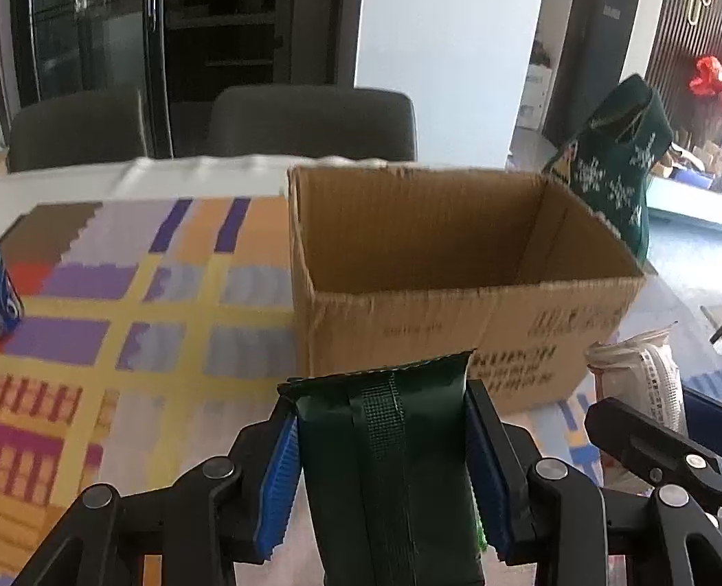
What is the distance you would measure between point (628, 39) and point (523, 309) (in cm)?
282.5

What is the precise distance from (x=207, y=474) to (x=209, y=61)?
138.66 inches

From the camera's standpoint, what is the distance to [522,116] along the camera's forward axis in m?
3.214

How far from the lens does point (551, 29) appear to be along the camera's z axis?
2.846 meters

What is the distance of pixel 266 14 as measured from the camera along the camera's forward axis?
2.619 metres

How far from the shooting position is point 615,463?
12.0 centimetres

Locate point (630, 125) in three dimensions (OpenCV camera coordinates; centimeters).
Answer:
(30.1, -18.8, 37.7)

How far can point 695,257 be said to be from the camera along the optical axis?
195.7 centimetres

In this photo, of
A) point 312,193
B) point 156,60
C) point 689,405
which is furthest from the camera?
point 156,60

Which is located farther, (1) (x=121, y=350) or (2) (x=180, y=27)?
(2) (x=180, y=27)

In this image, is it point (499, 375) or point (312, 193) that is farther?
point (312, 193)

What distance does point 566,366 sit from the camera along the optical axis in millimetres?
289

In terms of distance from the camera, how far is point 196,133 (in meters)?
2.556

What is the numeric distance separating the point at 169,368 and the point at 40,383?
138 millimetres

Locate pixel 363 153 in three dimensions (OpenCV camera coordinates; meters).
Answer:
(0.002, -0.244, 0.710)

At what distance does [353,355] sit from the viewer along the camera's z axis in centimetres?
23.2

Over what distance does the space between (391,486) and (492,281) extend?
0.345 meters

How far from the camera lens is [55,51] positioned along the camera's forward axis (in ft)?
3.886

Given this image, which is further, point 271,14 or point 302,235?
point 271,14

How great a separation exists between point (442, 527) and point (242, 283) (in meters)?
0.373

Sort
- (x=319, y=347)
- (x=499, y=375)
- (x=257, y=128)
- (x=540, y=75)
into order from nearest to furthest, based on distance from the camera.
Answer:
1. (x=319, y=347)
2. (x=499, y=375)
3. (x=257, y=128)
4. (x=540, y=75)

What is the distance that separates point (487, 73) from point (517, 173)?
3.822 ft

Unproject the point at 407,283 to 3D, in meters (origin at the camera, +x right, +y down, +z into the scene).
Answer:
(0.044, -0.009, 0.396)
